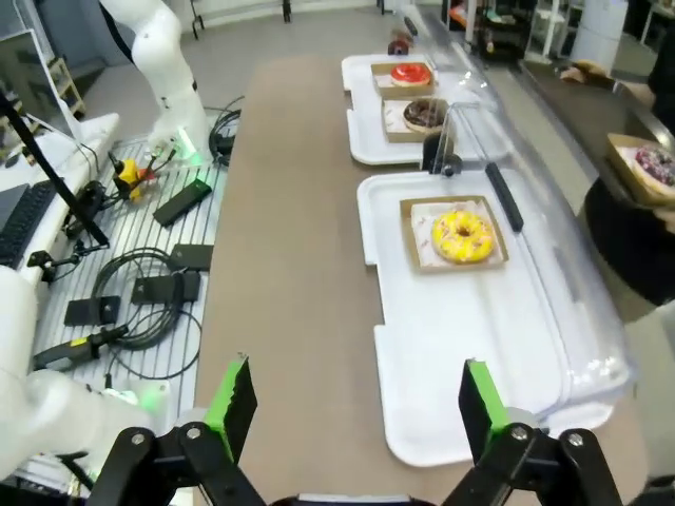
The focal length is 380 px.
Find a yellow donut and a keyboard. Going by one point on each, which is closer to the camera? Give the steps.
Yellow donut: at (462, 239), depth ≈ 53.5 cm
Keyboard: at (29, 210), depth ≈ 82.2 cm
Depths: 53.5 < 82.2
Closer to the camera: yellow donut
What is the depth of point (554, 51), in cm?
279.7
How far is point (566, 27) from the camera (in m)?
2.59
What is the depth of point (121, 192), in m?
0.88
